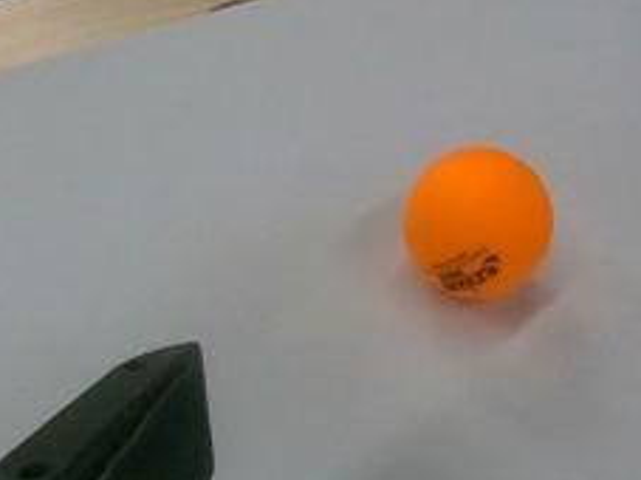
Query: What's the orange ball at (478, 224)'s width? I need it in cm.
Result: I'd estimate 3.8 centimetres.
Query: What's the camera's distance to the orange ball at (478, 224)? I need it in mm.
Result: About 148 millimetres.
